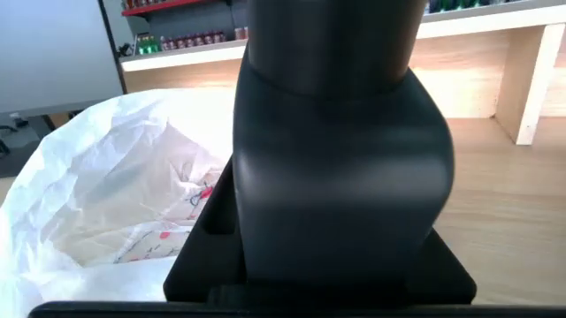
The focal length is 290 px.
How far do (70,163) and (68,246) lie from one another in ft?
0.325

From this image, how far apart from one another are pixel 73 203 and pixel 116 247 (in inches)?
2.98

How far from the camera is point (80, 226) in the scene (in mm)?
356

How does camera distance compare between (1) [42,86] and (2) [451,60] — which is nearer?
(2) [451,60]

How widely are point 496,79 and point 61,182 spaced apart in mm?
645

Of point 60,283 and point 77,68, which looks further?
point 77,68

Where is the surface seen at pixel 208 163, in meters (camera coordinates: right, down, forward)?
(-0.103, 0.008, 0.396)

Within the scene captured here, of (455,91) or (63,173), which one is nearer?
(63,173)

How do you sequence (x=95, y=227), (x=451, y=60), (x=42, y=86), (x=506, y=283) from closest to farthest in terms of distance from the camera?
(x=506, y=283) < (x=95, y=227) < (x=451, y=60) < (x=42, y=86)

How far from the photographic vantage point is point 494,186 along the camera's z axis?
387 mm

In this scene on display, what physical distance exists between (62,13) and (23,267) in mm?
503

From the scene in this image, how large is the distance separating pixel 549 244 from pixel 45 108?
879 mm

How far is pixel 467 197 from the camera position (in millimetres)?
385

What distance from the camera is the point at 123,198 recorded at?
413mm

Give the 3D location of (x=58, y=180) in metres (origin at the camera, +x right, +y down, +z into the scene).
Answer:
(-0.260, 0.026, 0.329)

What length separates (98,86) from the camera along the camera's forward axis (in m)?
0.581

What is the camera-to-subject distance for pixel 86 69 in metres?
0.580

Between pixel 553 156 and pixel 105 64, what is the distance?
2.554ft

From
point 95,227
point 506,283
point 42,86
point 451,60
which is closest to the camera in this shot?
point 506,283

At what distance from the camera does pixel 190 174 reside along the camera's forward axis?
0.423 m

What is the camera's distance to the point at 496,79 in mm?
471

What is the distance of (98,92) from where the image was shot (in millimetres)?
583

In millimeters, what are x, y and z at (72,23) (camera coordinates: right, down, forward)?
(-416, -267, 564)
